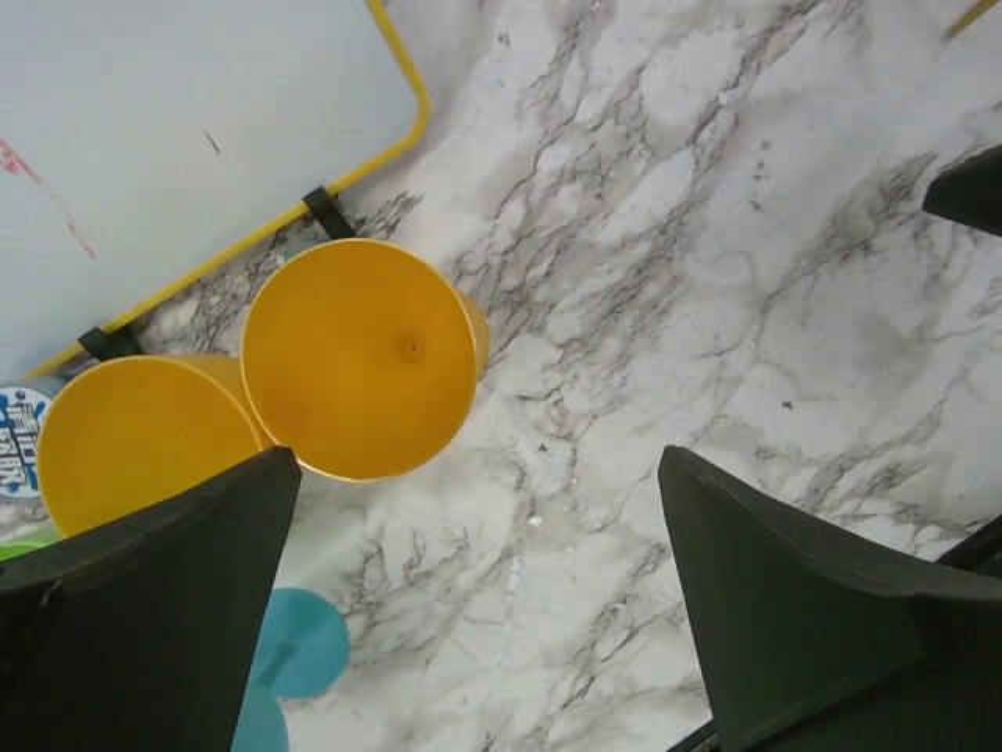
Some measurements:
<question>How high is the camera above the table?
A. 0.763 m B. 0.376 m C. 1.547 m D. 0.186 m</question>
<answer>B</answer>
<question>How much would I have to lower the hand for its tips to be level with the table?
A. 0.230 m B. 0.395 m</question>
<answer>A</answer>
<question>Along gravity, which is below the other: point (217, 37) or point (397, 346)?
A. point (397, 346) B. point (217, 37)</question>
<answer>A</answer>
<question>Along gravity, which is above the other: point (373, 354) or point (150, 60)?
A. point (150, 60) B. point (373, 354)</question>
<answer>A</answer>
